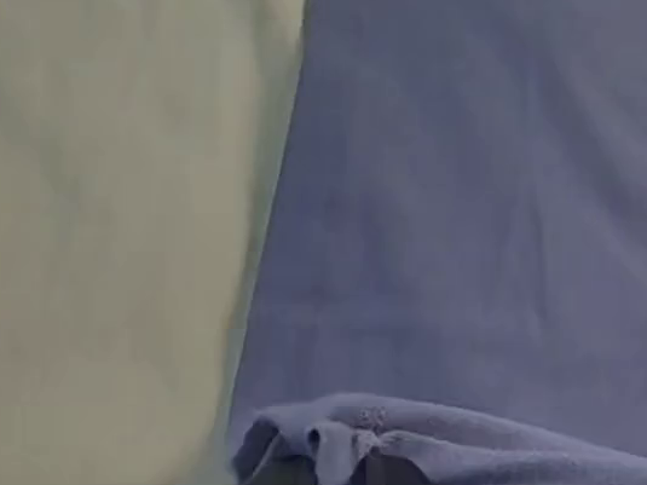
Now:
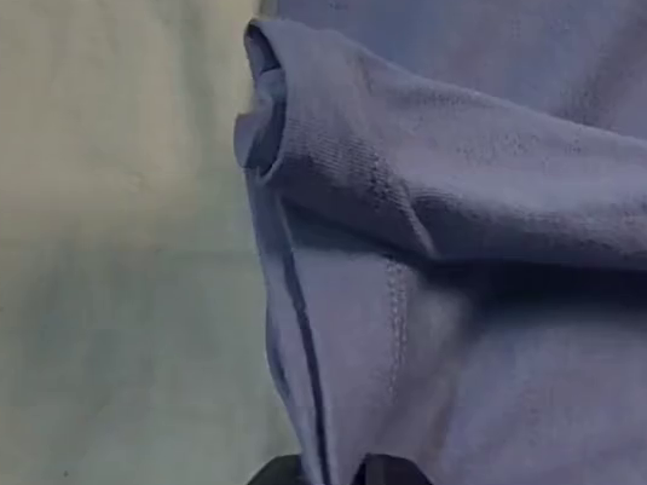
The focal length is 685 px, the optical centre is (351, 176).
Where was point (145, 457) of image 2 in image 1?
[202, 342]
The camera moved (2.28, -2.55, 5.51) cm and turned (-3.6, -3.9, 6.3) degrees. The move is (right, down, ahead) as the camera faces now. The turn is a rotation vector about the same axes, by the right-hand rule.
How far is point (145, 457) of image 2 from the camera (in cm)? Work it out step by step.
Match in image 1: (202, 342)
Lens distortion: too large to triangulate
Depth ≈ 14.9 cm
